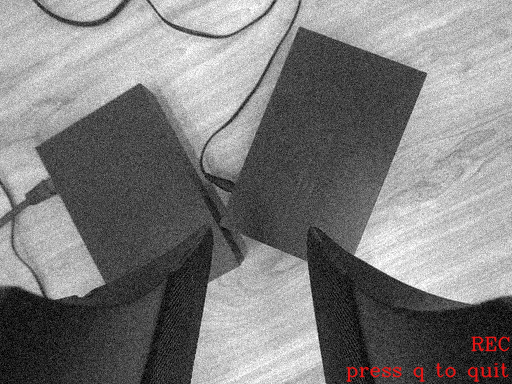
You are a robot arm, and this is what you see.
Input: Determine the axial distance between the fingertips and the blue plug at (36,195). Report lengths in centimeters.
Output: about 8.0cm
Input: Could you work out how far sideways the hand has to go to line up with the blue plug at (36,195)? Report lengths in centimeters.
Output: 18.2cm to the left
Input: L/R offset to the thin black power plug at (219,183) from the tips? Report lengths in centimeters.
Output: 3.1cm to the left
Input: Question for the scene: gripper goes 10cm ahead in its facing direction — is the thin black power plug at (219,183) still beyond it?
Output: no
